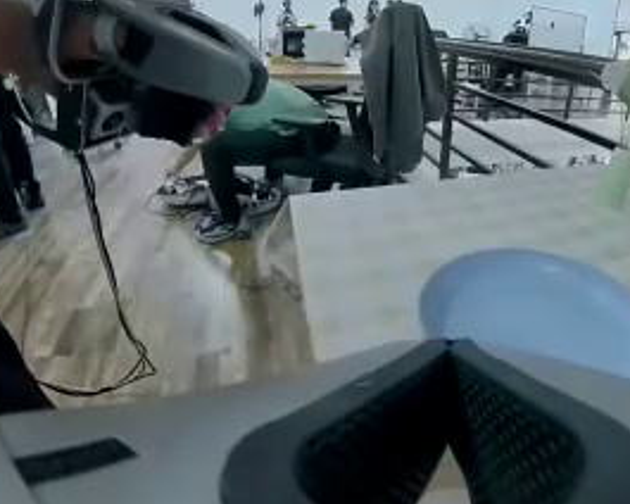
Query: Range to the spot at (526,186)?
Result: The spot at (526,186) sits about 644 millimetres away.
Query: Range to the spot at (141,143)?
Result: The spot at (141,143) sits about 3452 millimetres away.
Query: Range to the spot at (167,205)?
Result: The spot at (167,205) sits about 2331 millimetres away.
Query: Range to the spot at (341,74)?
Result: The spot at (341,74) sits about 2072 millimetres away.
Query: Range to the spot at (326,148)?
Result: The spot at (326,148) sits about 1667 millimetres away.
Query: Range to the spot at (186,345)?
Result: The spot at (186,345) sits about 1398 millimetres away.
